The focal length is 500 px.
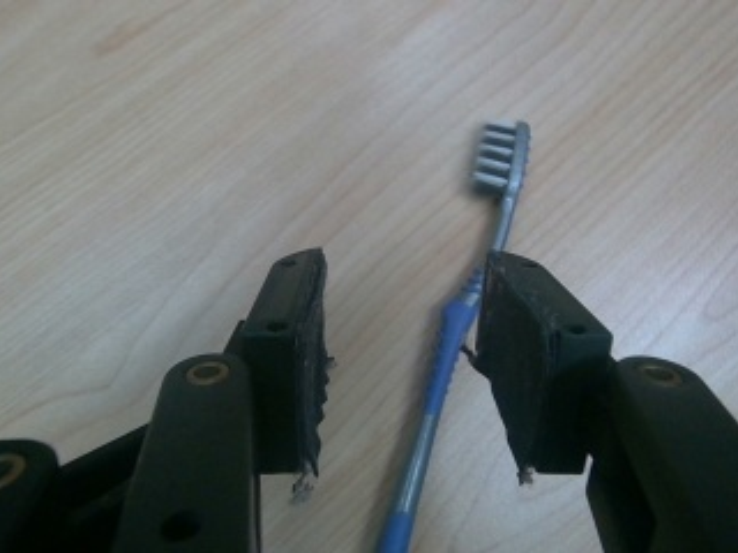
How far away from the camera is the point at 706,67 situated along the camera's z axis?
191 mm

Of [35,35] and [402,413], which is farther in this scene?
[35,35]

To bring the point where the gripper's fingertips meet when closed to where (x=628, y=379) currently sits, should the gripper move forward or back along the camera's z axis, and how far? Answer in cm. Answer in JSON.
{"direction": "back", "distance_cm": 4.3}

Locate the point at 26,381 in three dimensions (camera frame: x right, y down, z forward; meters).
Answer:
(-0.118, 0.036, 0.168)

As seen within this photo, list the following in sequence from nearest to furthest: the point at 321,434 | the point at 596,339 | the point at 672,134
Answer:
the point at 596,339, the point at 321,434, the point at 672,134

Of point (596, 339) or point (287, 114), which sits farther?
point (287, 114)

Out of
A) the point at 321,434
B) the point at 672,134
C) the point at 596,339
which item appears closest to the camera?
the point at 596,339

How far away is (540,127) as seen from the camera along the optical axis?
18.6cm

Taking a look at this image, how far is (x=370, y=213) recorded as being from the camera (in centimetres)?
18.0

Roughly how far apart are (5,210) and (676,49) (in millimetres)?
259

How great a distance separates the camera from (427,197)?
0.18 metres

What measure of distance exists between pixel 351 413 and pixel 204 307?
63mm

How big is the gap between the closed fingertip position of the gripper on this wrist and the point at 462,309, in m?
0.06

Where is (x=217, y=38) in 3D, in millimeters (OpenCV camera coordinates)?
(-59, -93, 193)

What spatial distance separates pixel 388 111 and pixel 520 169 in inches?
2.10

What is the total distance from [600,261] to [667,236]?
0.086ft

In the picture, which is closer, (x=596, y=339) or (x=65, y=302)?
(x=596, y=339)

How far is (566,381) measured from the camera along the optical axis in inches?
3.03

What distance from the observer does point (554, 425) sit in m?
0.08

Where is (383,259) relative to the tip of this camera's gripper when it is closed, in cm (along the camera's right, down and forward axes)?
(-0.2, -1.4, 6.3)

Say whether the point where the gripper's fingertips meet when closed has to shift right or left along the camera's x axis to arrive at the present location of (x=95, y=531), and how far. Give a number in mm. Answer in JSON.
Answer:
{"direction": "left", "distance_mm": 41}

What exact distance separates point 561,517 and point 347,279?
0.10 metres

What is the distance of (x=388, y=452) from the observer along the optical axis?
0.17 metres

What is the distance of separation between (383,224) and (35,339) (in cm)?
12.8

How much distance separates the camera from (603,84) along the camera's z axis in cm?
19.0

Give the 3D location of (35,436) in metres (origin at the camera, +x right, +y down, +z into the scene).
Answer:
(-0.112, 0.054, 0.165)

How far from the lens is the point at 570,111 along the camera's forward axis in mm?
187
